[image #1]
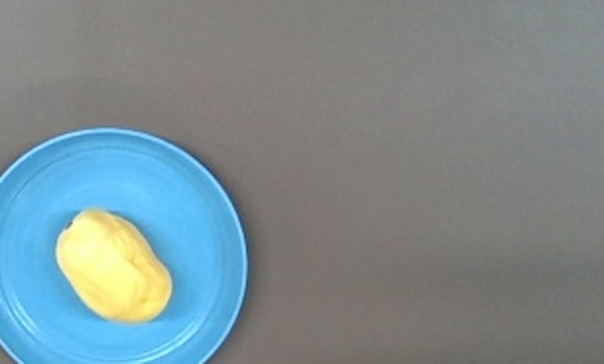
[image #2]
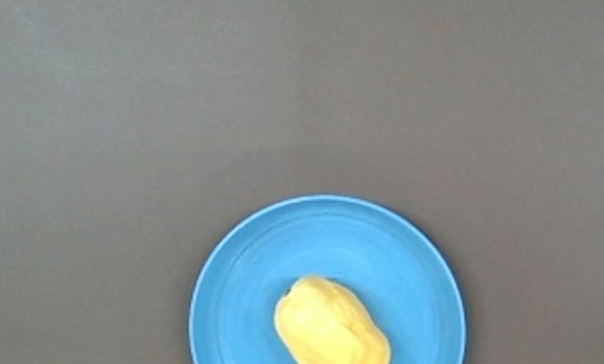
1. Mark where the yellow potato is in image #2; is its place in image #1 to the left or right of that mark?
left
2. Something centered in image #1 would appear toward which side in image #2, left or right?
right
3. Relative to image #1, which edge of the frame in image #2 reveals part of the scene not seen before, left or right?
left
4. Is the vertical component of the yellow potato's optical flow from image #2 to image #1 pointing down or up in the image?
up
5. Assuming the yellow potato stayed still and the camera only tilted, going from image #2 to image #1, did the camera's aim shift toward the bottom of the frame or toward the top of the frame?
toward the bottom of the frame
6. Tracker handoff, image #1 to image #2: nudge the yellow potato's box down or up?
down
